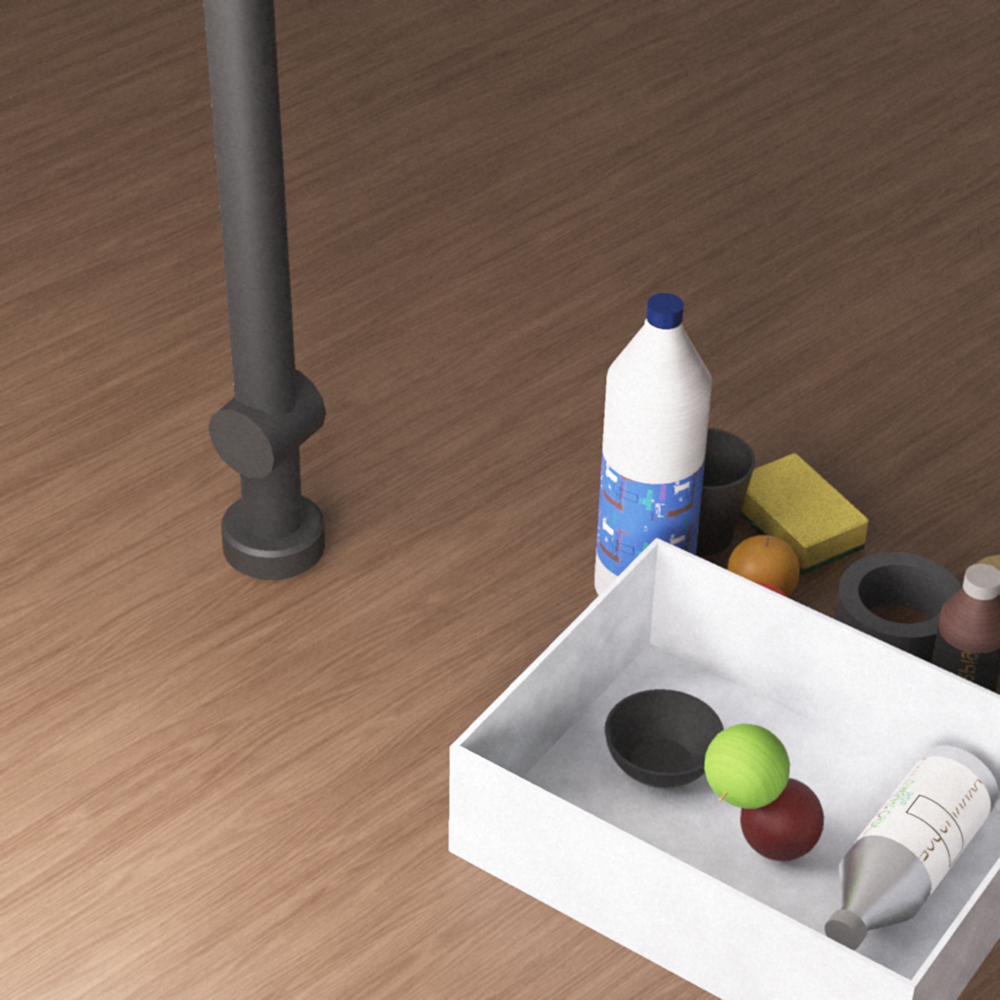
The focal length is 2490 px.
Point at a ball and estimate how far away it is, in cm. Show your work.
Pixel: (785, 823)
Edges: (750, 845), (820, 802)
Apparent size = sqrt((820 - 750)^2 + (845 - 802)^2) = 82 px
Physical size: about 6.5 cm
Depth = focal length * physical size / apparent size = 2490 * 6.5 / 82 = 197.4 cm
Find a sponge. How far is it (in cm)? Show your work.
Pixel: (803, 513)
Edges: (754, 470), (845, 556)
Apparent size = sqrt((845 - 754)^2 + (556 - 470)^2) = 125 px
Physical size: about 11.8 cm
Depth = focal length * physical size / apparent size = 2490 * 11.8 / 125 = 235.1 cm
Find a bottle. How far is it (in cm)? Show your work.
Pixel: (972, 629)
Edges: (963, 678), (984, 564)
Apparent size = sqrt((984 - 963)^2 + (678 - 564)^2) = 116 px
Physical size: about 10.0 cm
Depth = focal length * physical size / apparent size = 2490 * 10.0 / 116 = 214.7 cm
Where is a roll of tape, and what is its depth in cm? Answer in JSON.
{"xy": [896, 588], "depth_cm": 221.6}
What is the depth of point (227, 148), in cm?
196.8
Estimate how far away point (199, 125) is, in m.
2.811
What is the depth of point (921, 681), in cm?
201.1
